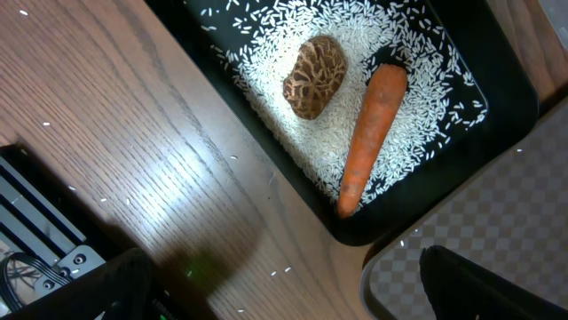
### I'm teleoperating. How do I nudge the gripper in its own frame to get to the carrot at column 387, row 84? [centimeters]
right: 7.8, then up: 2.7, then forward: 15.3

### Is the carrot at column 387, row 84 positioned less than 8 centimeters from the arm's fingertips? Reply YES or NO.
NO

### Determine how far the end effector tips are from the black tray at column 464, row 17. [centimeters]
23.4

